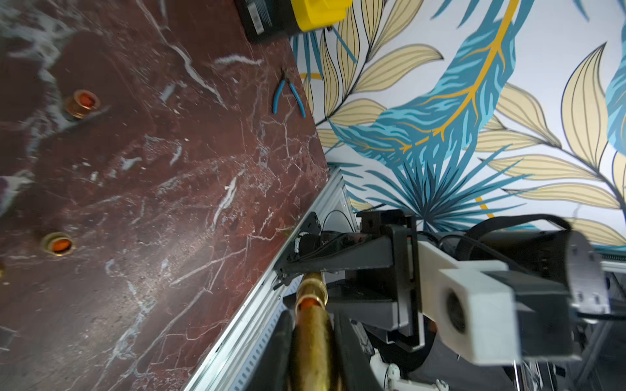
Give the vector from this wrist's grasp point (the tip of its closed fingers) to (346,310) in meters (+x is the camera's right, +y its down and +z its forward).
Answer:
(0.023, 0.026, 0.058)

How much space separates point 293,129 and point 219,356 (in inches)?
19.23

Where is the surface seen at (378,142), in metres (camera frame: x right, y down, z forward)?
(0.201, -0.148, 0.668)

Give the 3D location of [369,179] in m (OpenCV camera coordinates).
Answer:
(0.196, -0.049, 0.758)

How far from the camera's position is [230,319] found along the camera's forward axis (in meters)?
0.421

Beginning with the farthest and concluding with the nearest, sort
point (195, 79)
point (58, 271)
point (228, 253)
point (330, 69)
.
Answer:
1. point (330, 69)
2. point (228, 253)
3. point (195, 79)
4. point (58, 271)

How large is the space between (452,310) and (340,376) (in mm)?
88

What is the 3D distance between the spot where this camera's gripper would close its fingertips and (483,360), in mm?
77

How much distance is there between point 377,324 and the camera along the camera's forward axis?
0.156m

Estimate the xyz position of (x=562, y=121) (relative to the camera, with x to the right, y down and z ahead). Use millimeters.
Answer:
(514, -142, 448)

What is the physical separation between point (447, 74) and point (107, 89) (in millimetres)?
620

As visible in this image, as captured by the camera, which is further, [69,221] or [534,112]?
[534,112]

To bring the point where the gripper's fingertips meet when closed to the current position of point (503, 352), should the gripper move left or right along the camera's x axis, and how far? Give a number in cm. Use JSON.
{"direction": "right", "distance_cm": 8.2}

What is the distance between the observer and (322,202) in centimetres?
69.2

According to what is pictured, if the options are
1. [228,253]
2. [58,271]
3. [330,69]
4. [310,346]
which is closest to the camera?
[310,346]

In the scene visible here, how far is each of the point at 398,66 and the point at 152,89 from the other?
1.682 feet

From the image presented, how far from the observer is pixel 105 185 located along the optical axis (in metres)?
0.271

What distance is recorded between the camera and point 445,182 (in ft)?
2.091

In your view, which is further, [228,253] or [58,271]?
[228,253]

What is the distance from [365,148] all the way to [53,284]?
2.239 ft

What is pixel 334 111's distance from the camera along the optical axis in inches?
26.66

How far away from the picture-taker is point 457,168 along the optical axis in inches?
23.62

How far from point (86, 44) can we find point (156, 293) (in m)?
0.308

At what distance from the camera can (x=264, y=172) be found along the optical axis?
0.492m

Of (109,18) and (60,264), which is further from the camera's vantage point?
(109,18)

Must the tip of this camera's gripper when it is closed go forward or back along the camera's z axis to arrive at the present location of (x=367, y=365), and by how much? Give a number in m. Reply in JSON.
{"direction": "back", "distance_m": 0.034}

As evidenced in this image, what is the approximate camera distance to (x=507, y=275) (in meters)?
0.109
